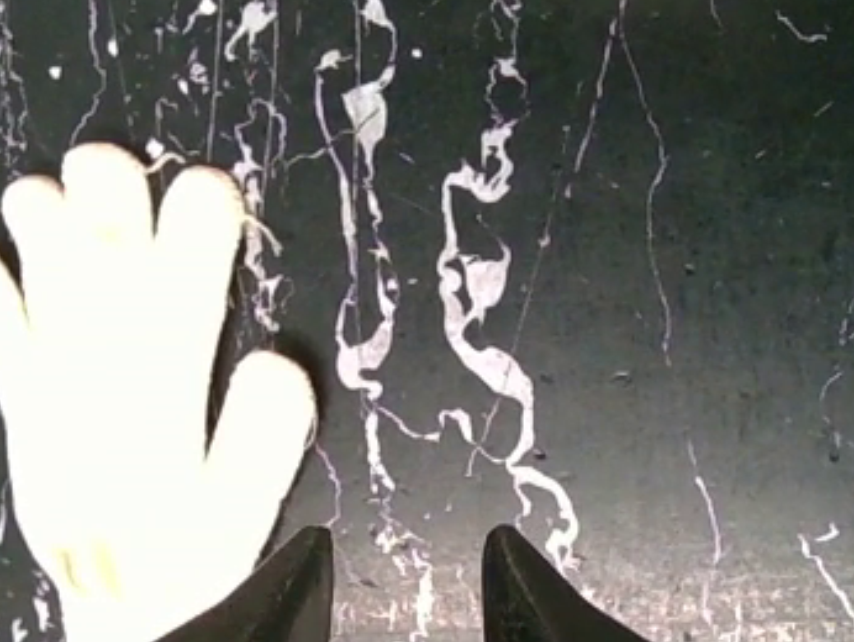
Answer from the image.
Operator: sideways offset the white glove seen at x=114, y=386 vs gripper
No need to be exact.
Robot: Estimate: 0.11m left.
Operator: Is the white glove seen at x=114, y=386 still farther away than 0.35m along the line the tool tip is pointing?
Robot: Nope.
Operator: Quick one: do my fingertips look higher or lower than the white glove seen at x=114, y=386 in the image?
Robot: The fingertips are lower in the image.
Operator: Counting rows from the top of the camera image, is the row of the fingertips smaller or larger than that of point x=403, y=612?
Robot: The row number is smaller for the fingertips.
